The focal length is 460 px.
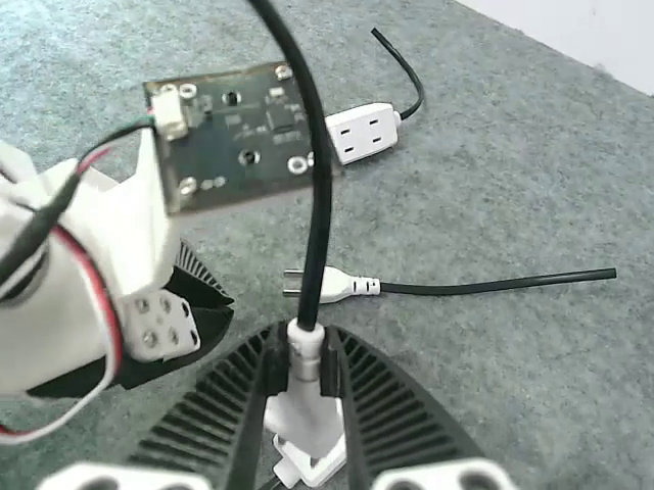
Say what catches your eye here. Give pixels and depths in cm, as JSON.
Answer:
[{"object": "socket", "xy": [325, 467], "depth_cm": 21.5}]

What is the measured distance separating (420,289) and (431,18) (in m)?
0.303

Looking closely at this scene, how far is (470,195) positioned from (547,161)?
0.073 metres

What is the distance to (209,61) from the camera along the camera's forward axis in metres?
0.394

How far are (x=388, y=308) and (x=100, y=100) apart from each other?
27.0 cm

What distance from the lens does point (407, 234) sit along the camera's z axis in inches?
11.68

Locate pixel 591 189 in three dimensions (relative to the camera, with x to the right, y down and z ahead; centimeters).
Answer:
(18.8, -3.6, 32.7)

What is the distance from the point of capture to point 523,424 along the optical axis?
0.764 feet

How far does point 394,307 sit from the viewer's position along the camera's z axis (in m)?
0.266

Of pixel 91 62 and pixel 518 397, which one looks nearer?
pixel 518 397

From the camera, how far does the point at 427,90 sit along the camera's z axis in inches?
15.16

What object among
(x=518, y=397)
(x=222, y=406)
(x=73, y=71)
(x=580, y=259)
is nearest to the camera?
(x=222, y=406)

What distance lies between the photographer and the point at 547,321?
267 mm

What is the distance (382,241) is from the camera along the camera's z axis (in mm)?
292

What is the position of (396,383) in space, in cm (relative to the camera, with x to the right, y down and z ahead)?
(1.6, 3.1, 10.0)

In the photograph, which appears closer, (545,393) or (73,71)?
(545,393)

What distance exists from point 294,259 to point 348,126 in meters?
0.104

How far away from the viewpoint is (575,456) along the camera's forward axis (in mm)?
225
